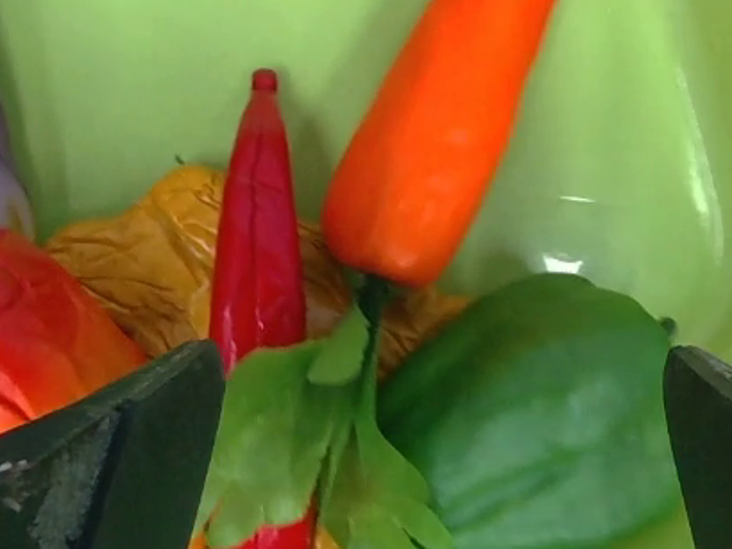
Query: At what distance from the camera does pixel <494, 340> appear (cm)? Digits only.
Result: 19.8
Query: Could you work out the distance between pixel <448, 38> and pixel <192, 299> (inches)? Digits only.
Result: 3.9
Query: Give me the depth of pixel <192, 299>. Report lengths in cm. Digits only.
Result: 21.7
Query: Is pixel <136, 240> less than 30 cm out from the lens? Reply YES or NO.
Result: YES
